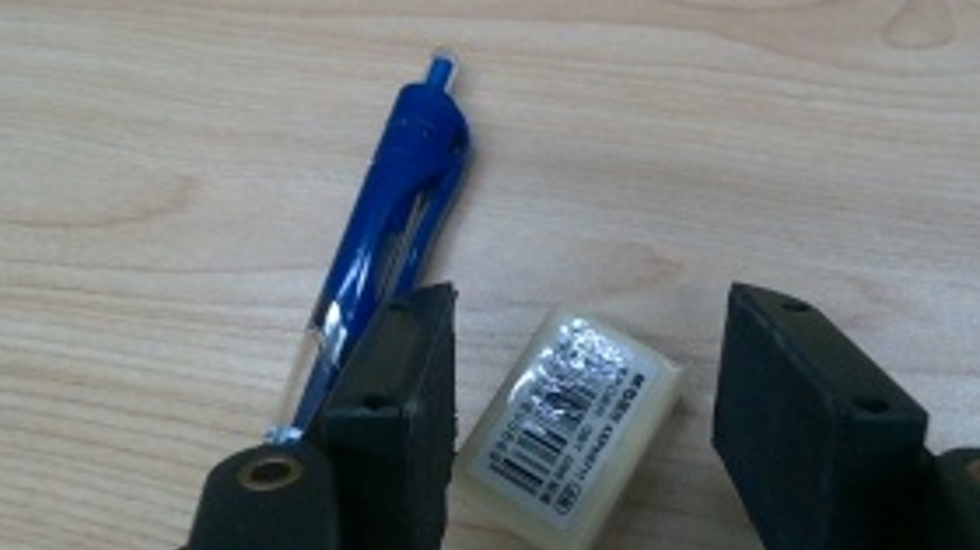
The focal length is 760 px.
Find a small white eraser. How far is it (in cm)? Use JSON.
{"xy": [568, 436], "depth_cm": 10.6}
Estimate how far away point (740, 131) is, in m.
0.137
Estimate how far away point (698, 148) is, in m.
0.137
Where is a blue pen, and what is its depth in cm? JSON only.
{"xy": [386, 246], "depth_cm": 12.7}
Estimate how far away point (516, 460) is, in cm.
10.6
